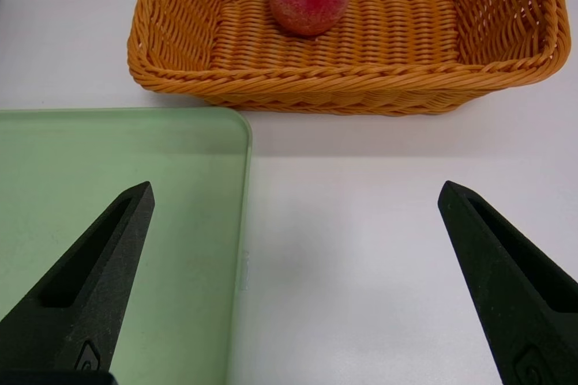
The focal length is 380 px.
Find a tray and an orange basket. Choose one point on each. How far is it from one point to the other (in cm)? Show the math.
Tray: at (7, 177), depth ≈ 35.5 cm
Orange basket: at (412, 56), depth ≈ 33.1 cm
Gap across the image ≈ 39.2 cm
Depth gap = 35.5 - 33.1 = 2.4 cm
Distance = √(gap across the image² + depth gap²) = √(39.2² + 2.4²) = 39.3 cm
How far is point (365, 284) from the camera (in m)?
0.28
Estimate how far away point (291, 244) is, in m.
0.30
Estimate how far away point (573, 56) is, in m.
0.33
